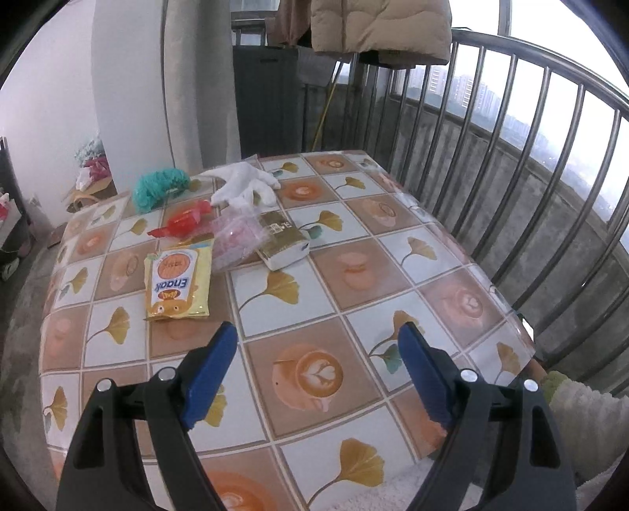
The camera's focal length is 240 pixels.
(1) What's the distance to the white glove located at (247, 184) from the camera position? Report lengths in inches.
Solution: Maybe 15.2 inches.
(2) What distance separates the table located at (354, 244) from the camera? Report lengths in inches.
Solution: Roughly 12.4 inches from the viewpoint.
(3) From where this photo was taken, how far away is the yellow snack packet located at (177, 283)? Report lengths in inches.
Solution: 8.8 inches from the camera.
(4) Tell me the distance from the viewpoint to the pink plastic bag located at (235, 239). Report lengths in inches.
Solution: Approximately 11.0 inches.
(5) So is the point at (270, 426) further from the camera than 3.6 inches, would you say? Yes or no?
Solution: yes
